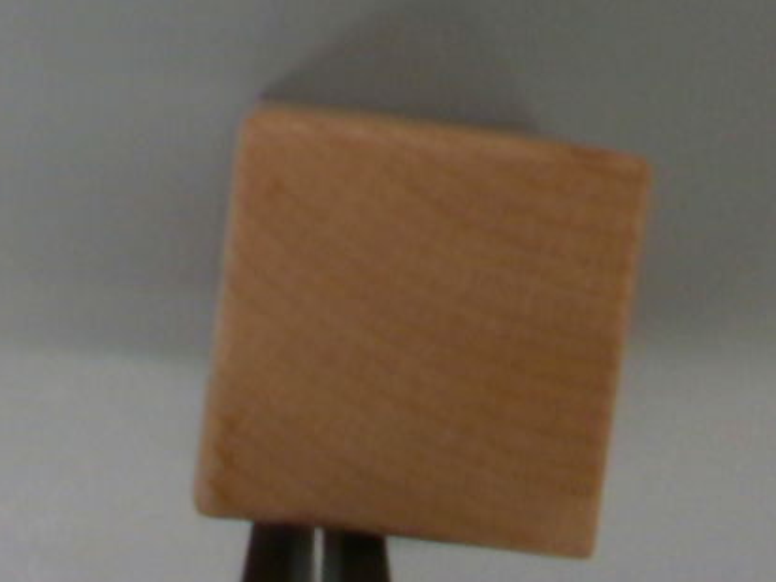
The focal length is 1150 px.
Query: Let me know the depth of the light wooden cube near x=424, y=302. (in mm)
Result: 121 millimetres, roughly.
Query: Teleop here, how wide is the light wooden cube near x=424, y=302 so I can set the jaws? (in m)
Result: roughly 0.043 metres
